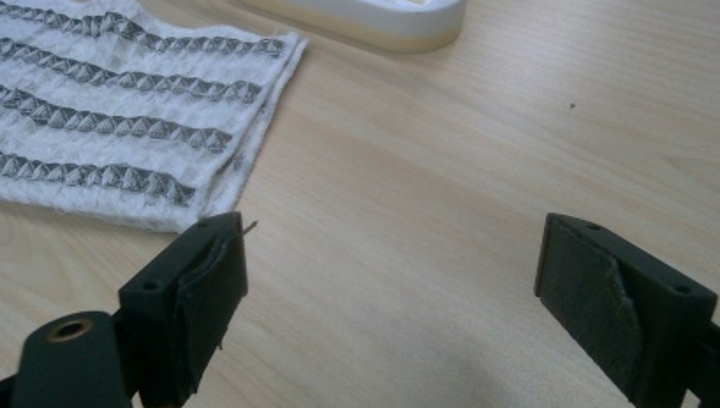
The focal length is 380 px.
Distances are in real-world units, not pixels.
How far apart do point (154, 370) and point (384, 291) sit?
0.295 ft

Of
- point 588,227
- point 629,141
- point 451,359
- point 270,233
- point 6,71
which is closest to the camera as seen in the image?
point 588,227

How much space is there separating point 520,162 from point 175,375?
158mm

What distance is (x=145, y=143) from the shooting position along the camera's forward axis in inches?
7.18

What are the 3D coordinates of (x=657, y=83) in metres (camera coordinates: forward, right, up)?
(0.198, 0.153, 0.062)

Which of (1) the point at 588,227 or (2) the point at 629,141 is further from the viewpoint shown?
(2) the point at 629,141

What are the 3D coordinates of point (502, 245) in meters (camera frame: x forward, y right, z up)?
(0.151, 0.056, -0.016)

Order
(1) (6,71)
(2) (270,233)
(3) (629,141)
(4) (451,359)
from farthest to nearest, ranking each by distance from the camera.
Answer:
(1) (6,71), (3) (629,141), (2) (270,233), (4) (451,359)

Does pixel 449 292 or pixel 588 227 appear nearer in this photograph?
pixel 588 227

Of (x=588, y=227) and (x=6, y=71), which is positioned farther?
(x=6, y=71)

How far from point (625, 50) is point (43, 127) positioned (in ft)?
1.04

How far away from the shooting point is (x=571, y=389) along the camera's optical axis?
122mm

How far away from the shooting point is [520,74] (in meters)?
0.21

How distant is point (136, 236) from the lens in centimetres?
15.9

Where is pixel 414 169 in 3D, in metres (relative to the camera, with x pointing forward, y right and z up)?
(0.173, 0.024, 0.015)

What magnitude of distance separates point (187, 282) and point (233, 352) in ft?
0.25

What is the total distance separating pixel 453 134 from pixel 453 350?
0.328 ft

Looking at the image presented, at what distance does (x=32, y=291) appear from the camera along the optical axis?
0.15 meters

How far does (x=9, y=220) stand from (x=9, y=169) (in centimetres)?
3.0

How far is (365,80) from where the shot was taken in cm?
20.8

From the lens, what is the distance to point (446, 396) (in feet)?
0.40

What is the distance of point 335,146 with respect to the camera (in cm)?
18.2

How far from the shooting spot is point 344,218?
16.0 centimetres
